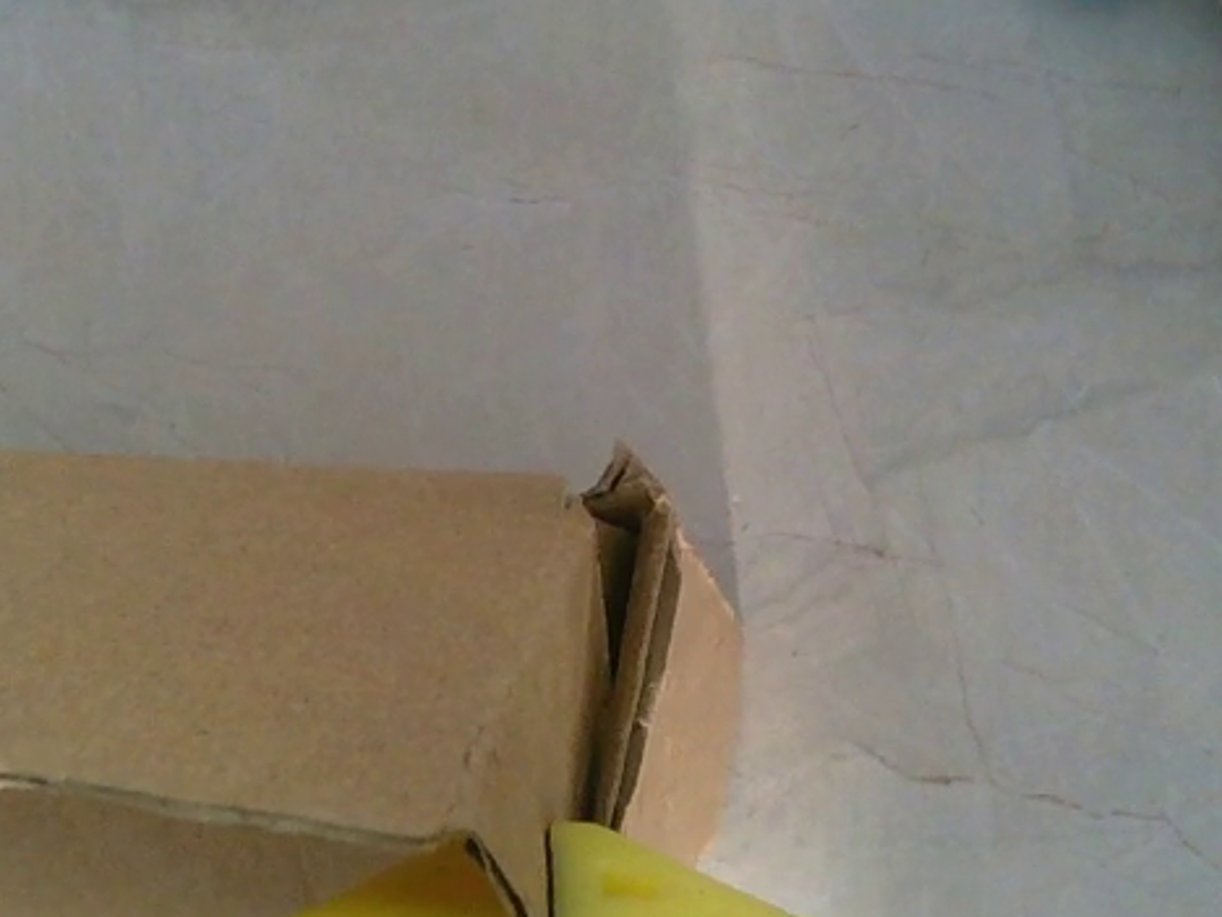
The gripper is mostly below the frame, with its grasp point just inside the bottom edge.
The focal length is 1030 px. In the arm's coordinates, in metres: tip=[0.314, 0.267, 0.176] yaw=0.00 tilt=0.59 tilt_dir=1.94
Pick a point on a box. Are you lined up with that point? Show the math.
Box: pixel (110, 706)
Going straight down, the gripper lands at: (697, 696)
Error right in the picture ≈ -0.040 m
Error up in the picture ≈ 0.017 m
Picture right, in the arm's axes = (cos(yaw), sin(yaw)) = (cos(0.00), sin(0.00)) = (1.000, 0.000)
Picture up, in the arm's axes = (-sin(yaw), cos(yaw)) = (0.000, 1.000)
Move = error right * picture right + error up * picture up = -0.040 * (1.000, 0.000) + 0.017 * (0.000, 1.000) = (-0.040, 0.017) m
New position = tip + move = (0.314, 0.267) + (-0.040, 0.017) = (0.274, 0.284) m
Length of the move = sqrt((-0.040)^2 + 0.017^2) = 0.043 m
Lined up (within 0.02 m)? 0.043 >= 0.02, so no
